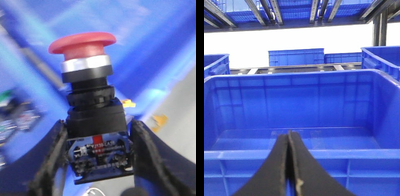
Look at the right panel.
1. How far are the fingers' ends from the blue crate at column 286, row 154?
Straight-line range from the fingertips to the blue crate at column 286, row 154: 27 millimeters.
